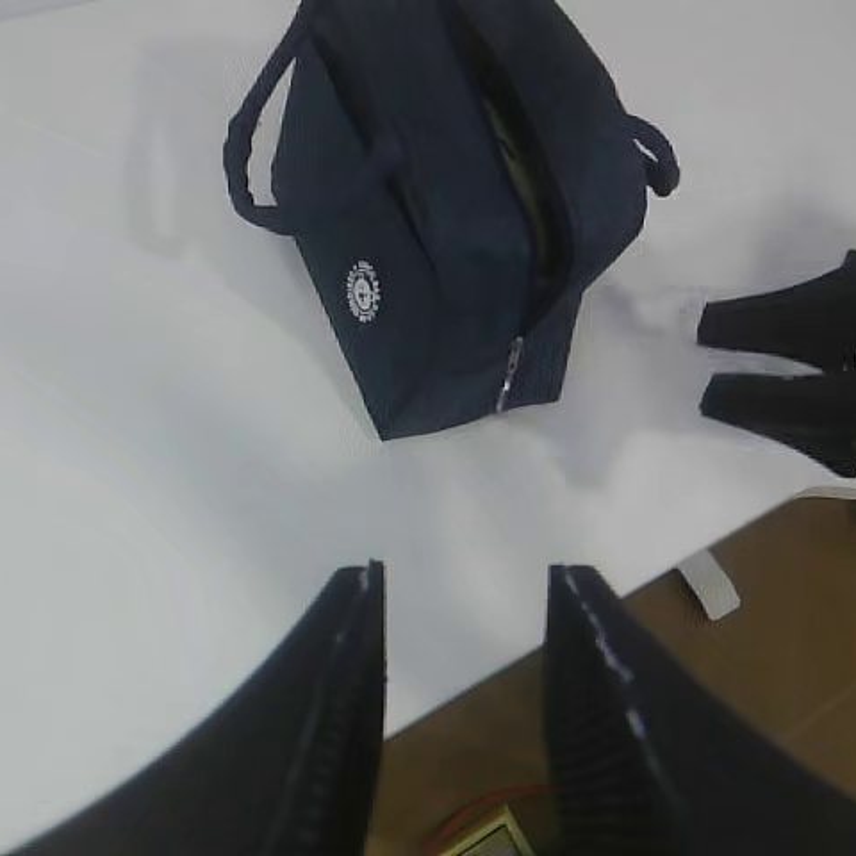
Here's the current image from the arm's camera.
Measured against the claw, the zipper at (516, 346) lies right.
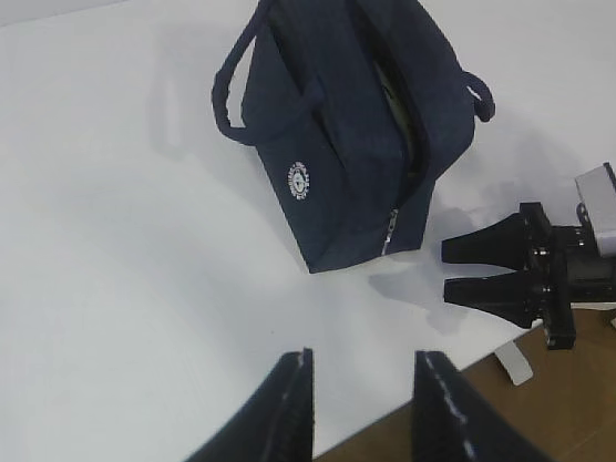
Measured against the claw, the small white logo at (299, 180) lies left.
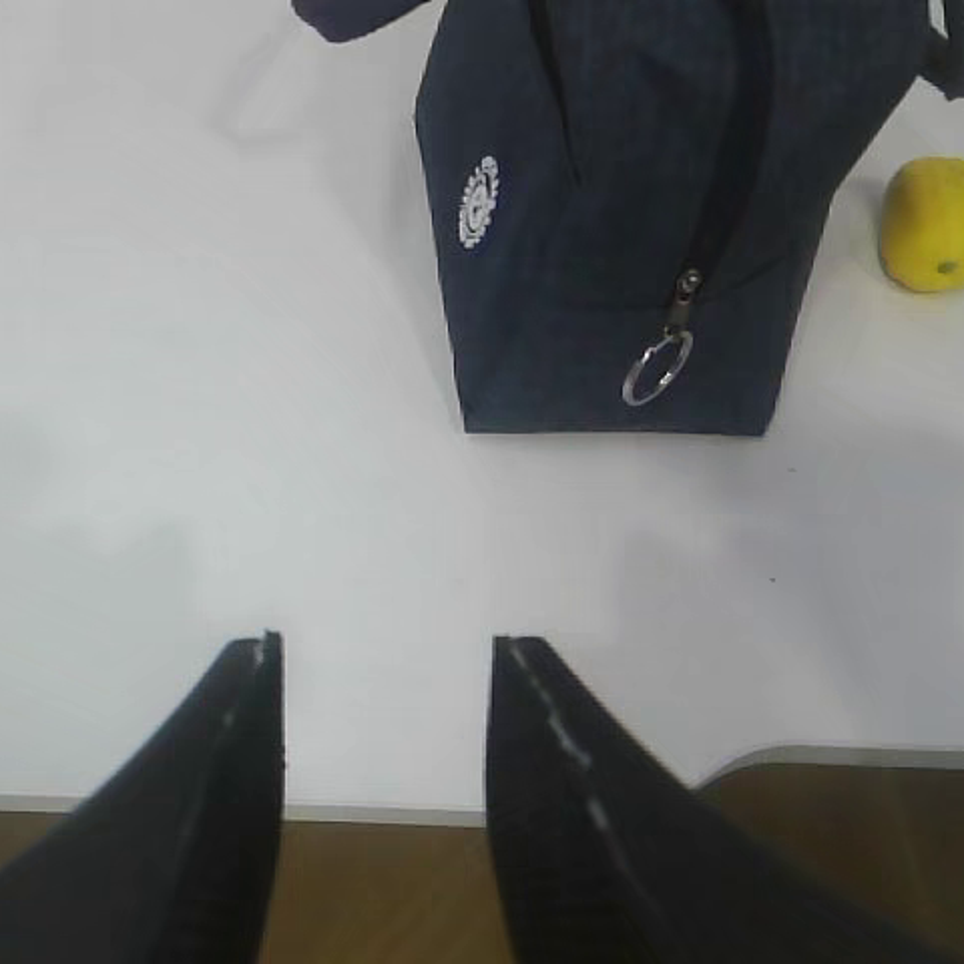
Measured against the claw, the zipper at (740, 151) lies right.
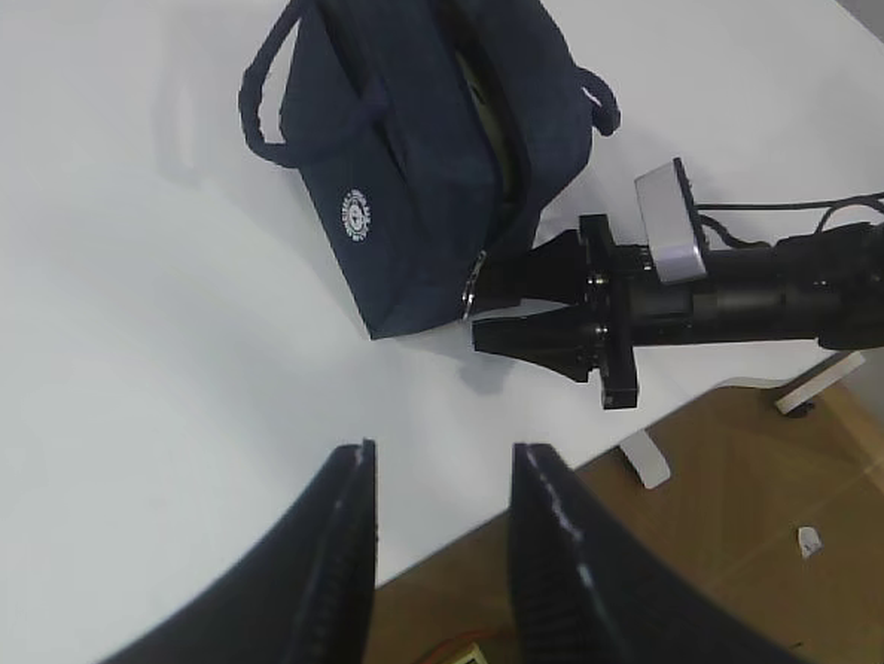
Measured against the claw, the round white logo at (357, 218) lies left.
